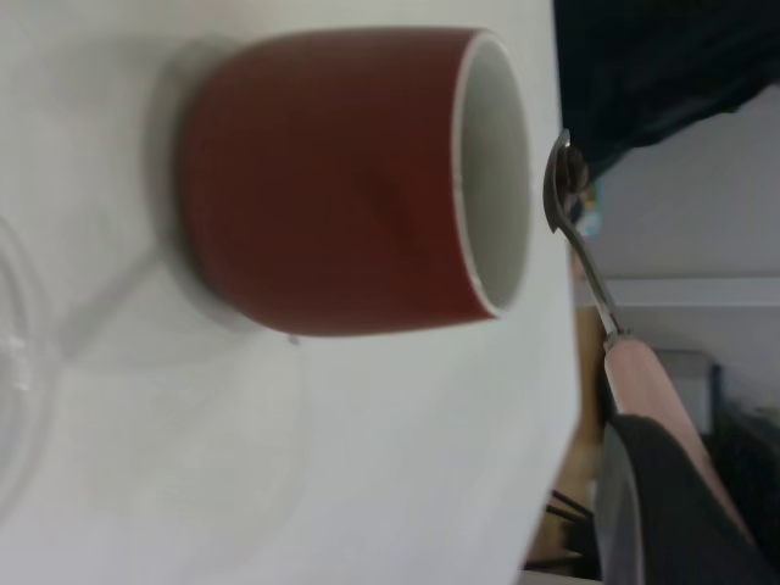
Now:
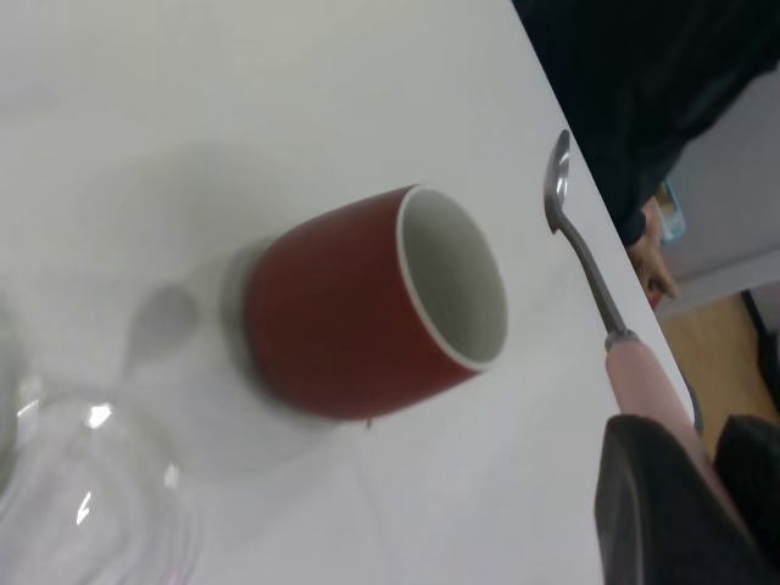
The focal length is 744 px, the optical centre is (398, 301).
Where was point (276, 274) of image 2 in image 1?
[241, 94]
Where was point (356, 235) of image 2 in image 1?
[388, 71]
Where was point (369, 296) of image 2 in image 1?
[384, 165]
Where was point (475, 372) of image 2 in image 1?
[487, 315]
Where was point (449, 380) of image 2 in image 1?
[449, 316]
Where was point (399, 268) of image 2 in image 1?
[447, 136]
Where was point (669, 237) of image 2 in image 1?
[584, 232]
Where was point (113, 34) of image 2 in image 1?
out of view
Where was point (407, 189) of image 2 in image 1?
[472, 32]
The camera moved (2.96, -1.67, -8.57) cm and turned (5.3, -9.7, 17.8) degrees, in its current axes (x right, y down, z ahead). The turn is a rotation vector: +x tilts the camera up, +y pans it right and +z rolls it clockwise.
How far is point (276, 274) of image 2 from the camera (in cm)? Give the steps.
In image 1: (241, 94)
Lens distortion: small
Corrected for the turn = (241, 94) rotated by (-5.3, 9.7, -17.8) degrees = (326, 206)
Shift in y = 206 - 274 = -68 px
Pixels from centre = 206 - 301 = -95 px
Depth = (focal length · move down - pixels from centre · move ahead) / shift = (744 · (-1.67) - (-95) · (-8.57)) / (-68) = (-1242.48 - 814.15) / (-68) = -2056.63 / (-68) = 30.2 cm
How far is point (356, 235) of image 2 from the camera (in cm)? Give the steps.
In image 1: (388, 71)
Lens distortion: small
Corrected for the turn = (388, 71) rotated by (-5.3, 9.7, -17.8) degrees = (453, 137)
Shift in y = 137 - 235 = -98 px
Pixels from centre = 137 - 301 = -164 px
Depth = (focal length · move down - pixels from centre · move ahead) / shift = (744 · (-1.67) - (-164) · (-8.57)) / (-98) = (-1242.48 - 1405.48) / (-98) = -2647.96 / (-98) = 27.0 cm
